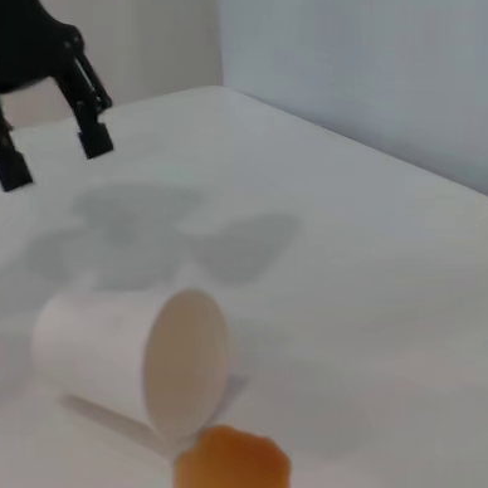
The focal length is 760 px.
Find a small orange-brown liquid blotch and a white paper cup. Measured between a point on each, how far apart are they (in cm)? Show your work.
Small orange-brown liquid blotch: at (230, 457), depth ≈ 35.5 cm
White paper cup: at (112, 343), depth ≈ 35.8 cm
Gap across the image ≈ 7.5 cm
Depth gap = 35.8 - 35.5 = 0.3 cm
Distance = √(gap across the image² + depth gap²) = √(7.5² + 0.3²) = 7.5 cm
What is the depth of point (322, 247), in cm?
54.2
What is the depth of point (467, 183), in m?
0.61
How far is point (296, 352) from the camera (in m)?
0.43
